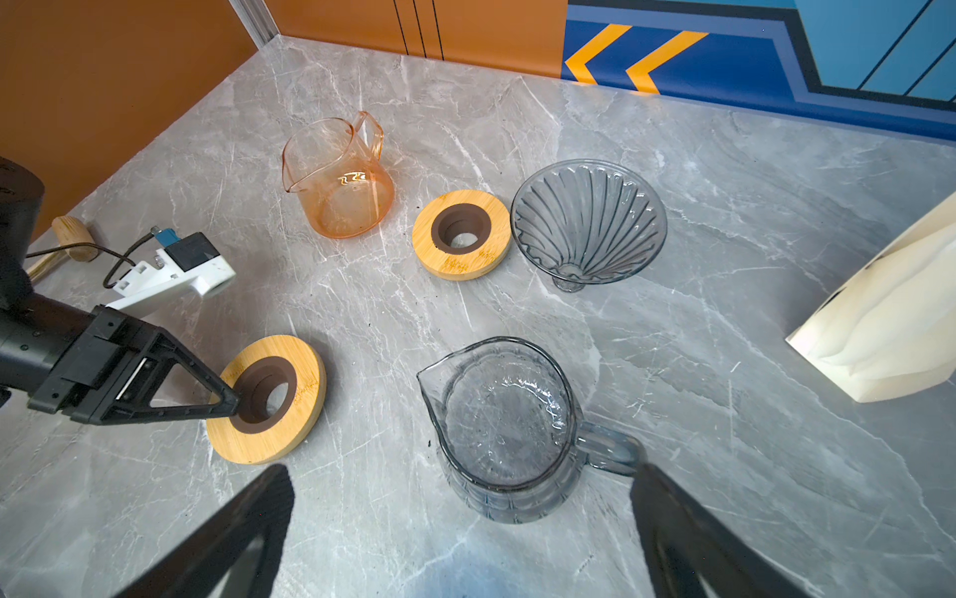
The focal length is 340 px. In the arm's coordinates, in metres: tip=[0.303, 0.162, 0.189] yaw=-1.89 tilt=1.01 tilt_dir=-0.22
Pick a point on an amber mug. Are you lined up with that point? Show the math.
Amber mug: at (353, 202)
Where the gripper would land, going straight down: (488, 488)
Error right in the image ≈ -0.162 m
Error up in the image ≈ 0.289 m
Image right, in the arm's axes = (cos(yaw), sin(yaw)) = (cos(-1.89), sin(-1.89)) = (-0.314, -0.949)
Image up, in the arm's axes = (-sin(yaw), cos(yaw)) = (0.949, -0.314)
Move = error right × image right + error up × image up = -0.162 × (-0.314, -0.949) + 0.289 × (0.949, -0.314) = (0.325, 0.063) m
Target = tip + move = (0.303, 0.162) + (0.325, 0.063) = (0.628, 0.225) m
Distance to move = √(0.325² + 0.063²) = 0.331 m
Lined up (within 0.02 m)? 0.331 ≥ 0.02, so no
